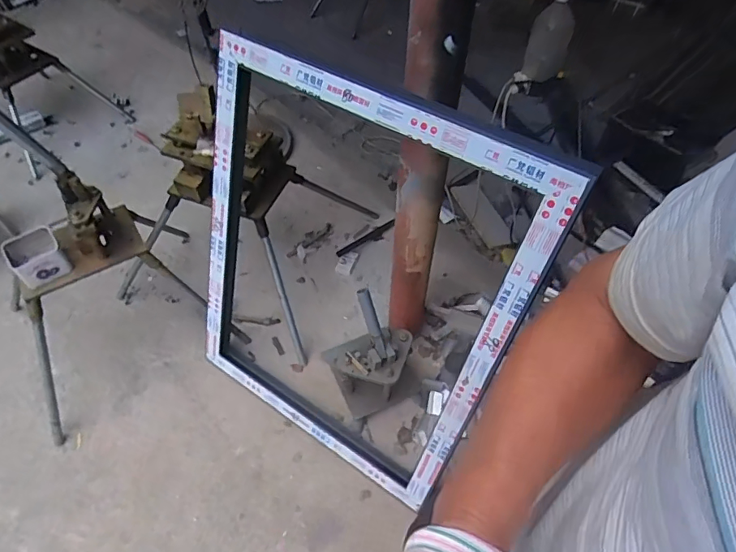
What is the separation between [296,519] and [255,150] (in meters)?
1.013

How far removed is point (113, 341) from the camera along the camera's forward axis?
1.642m

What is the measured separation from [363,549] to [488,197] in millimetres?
1502

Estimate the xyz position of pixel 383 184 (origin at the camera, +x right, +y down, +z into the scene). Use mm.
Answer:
(73, -429, 2297)

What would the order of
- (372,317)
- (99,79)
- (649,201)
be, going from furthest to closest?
(99,79), (649,201), (372,317)

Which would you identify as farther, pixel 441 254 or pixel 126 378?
pixel 441 254

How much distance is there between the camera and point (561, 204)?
2.606ft

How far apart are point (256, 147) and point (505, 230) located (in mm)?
1136

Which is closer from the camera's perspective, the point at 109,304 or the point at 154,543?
the point at 154,543

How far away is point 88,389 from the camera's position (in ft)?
5.019

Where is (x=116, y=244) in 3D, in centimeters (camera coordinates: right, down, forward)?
(-72.5, -9.0, 140.8)

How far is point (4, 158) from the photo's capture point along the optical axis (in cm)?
221.4

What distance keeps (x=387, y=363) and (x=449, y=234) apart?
0.859m

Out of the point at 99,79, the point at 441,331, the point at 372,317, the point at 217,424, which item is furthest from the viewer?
the point at 99,79

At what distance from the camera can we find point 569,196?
2.579 feet

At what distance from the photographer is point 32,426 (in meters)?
1.473

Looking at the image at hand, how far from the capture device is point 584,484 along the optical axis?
36.3cm

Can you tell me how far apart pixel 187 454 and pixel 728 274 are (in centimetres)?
146.8

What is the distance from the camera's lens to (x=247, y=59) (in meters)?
1.026

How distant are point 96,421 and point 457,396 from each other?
3.632 ft

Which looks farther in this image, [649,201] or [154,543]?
[649,201]

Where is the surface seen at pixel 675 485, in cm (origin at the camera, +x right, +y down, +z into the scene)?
(15.2, 10.3, 24.2)

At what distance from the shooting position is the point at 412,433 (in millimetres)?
1484
